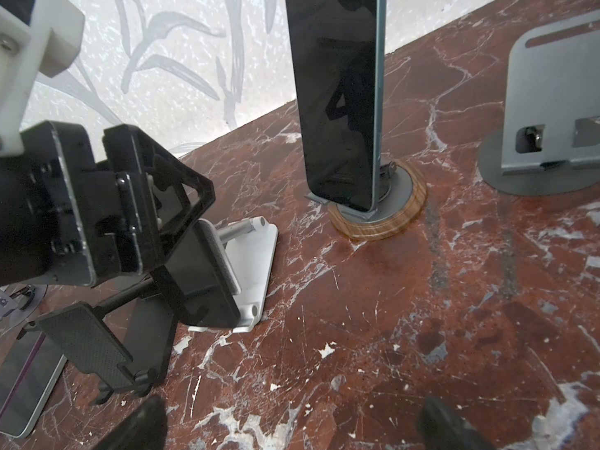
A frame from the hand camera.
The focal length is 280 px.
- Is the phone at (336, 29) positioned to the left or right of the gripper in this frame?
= right
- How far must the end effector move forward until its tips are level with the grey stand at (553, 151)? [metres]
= 0.129
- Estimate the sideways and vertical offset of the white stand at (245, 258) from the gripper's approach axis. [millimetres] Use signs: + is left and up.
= 43, -54
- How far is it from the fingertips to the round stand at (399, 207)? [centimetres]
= 20.0
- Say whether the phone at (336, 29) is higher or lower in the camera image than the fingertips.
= higher
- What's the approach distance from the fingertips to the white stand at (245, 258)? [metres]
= 0.199
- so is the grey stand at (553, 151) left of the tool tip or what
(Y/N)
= N
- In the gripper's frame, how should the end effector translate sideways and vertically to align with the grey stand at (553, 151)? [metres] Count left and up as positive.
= -0.178, 0.059
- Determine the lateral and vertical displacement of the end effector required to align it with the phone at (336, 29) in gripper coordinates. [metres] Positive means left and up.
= -0.031, 0.122
